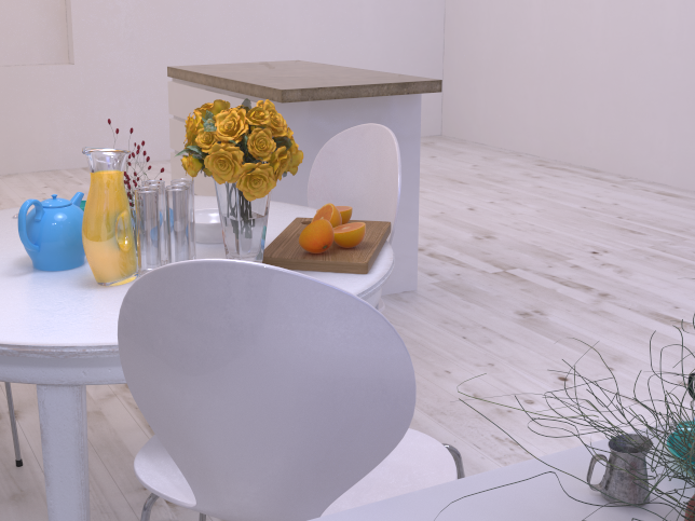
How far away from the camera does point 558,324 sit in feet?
11.4

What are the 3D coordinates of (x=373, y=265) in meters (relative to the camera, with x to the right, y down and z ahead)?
(0.05, 0.01, 1.95)

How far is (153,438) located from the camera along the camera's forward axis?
159 centimetres

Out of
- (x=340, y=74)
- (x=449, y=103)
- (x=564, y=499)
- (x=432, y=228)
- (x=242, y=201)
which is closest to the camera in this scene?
(x=564, y=499)

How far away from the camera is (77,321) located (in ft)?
5.27

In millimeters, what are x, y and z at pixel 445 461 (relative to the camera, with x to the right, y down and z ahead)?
(152, 315, 1542)

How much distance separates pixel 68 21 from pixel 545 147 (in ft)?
11.0

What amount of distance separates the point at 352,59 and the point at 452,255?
324 cm

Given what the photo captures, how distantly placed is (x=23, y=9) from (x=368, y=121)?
350 cm

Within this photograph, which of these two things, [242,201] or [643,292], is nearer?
[242,201]

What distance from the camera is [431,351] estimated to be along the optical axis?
10.6 ft

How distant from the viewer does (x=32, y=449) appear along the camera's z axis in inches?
98.4

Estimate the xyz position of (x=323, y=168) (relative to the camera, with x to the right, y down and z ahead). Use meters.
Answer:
(-0.06, -0.24, 2.55)

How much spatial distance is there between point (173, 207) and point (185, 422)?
0.56 metres

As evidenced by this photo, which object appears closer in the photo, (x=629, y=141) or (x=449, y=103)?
(x=629, y=141)

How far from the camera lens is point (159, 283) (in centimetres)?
127

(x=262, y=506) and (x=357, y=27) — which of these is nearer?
(x=262, y=506)

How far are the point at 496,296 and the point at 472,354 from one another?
2.10 ft

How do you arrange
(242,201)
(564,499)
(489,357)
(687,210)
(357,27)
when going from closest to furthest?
(564,499) → (242,201) → (489,357) → (687,210) → (357,27)

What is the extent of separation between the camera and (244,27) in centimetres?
669

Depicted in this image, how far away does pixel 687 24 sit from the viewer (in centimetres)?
554

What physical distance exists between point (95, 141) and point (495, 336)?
3.88 metres

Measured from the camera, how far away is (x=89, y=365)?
1.53 meters
